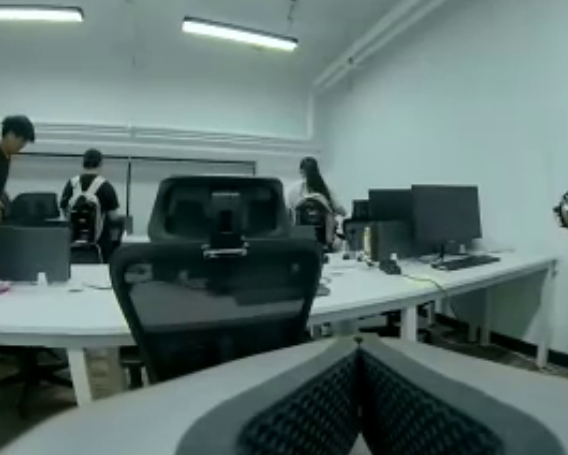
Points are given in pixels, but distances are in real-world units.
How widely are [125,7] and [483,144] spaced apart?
4.182 m

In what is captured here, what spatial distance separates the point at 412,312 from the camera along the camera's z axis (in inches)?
50.37

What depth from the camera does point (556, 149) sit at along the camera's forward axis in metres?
1.581

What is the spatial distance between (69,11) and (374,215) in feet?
10.998

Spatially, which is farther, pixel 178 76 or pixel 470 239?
pixel 178 76

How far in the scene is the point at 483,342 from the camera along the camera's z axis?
7.177 ft

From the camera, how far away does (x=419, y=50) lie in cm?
274.2

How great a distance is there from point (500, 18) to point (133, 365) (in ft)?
10.043

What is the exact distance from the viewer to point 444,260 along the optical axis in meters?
1.782

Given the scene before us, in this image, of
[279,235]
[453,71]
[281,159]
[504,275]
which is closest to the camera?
[279,235]

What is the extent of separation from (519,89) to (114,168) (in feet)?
15.313

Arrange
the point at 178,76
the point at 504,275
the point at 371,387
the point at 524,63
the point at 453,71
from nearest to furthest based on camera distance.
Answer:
the point at 371,387 < the point at 504,275 < the point at 524,63 < the point at 453,71 < the point at 178,76

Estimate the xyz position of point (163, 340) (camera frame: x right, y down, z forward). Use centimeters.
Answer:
(-30.6, 28.5, 81.9)

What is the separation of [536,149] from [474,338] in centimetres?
156.5

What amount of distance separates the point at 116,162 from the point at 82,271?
2985 millimetres

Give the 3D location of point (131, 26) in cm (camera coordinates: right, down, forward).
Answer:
(-208.2, -249.0, 366.2)

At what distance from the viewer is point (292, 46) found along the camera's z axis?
3153 mm

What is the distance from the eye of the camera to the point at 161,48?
3978 millimetres

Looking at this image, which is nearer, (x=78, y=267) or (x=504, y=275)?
(x=504, y=275)

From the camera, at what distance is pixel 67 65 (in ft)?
12.149

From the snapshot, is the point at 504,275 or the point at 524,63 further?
the point at 524,63

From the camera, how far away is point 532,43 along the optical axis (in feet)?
5.282

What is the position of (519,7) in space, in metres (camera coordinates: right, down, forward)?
(1.702, -1.625, 1.646)
